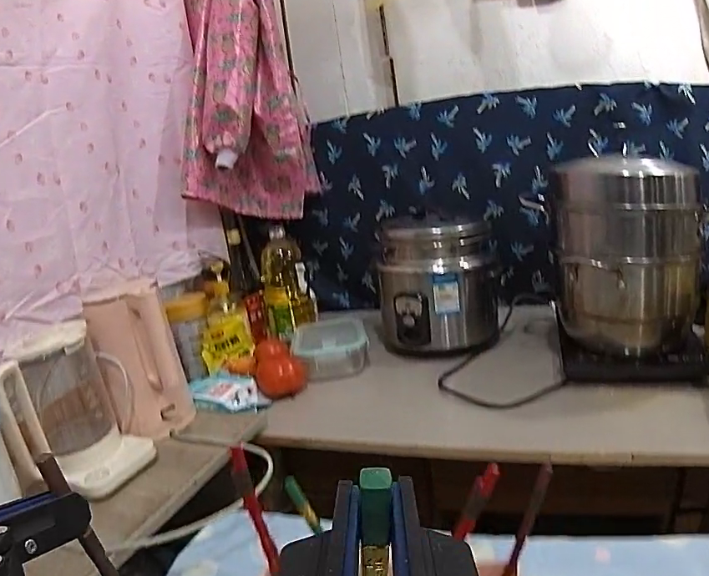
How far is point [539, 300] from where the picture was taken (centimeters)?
121.0
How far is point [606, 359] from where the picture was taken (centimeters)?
78.7
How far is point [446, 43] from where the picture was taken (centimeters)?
119.6
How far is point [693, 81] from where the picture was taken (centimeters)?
99.5
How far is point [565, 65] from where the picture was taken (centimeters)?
110.6
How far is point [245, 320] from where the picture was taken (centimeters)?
102.5
